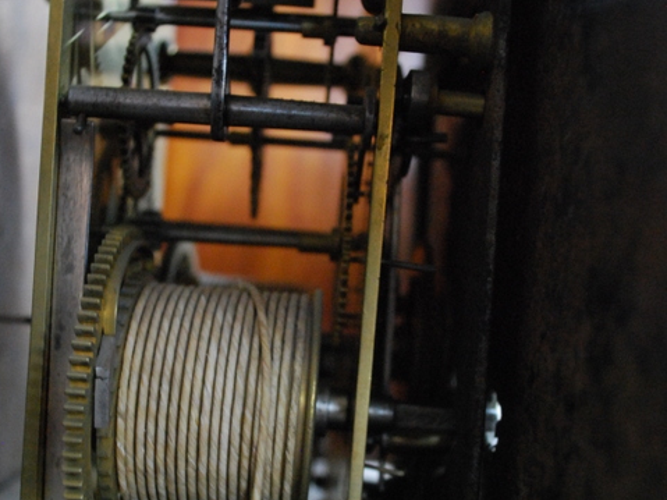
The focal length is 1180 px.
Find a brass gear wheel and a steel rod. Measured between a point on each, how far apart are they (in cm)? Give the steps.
Brass gear wheel: at (80, 393), depth ≈ 22.3 cm
Steel rod: at (201, 110), depth ≈ 22.7 cm
Difference in the image plane ≈ 5.9 cm
Depth difference = 22.7 - 22.3 = 0.4 cm
Total distance = sqrt(difference in the image plane^2 + depth difference^2) = sqrt(5.9^2 + 0.4^2) = 5.9 cm
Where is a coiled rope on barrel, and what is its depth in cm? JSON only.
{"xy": [210, 400], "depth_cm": 23.6}
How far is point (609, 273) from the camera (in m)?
0.189
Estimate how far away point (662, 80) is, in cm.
17.9
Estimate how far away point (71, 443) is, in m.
0.222
